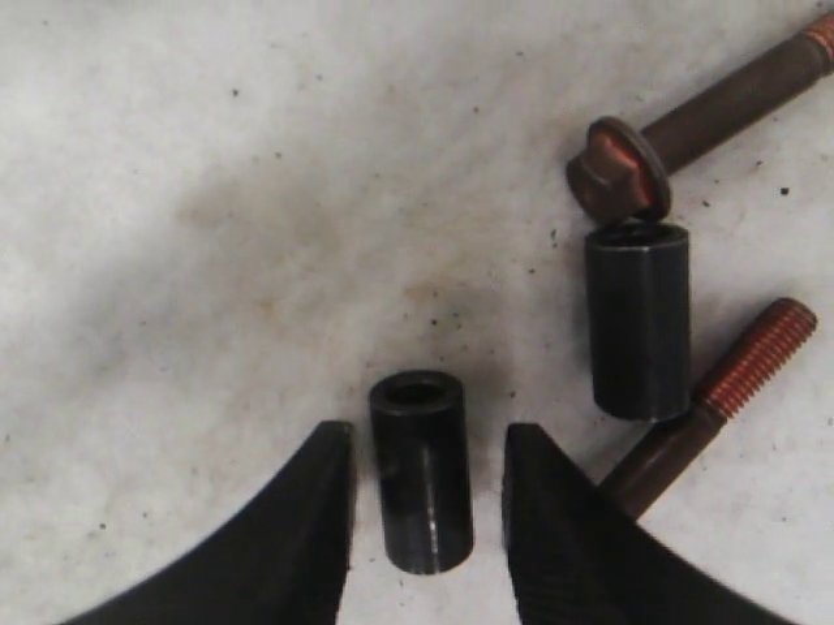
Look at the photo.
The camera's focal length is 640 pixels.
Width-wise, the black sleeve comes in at 1.6 cm.
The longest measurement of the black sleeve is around 3.7 cm.
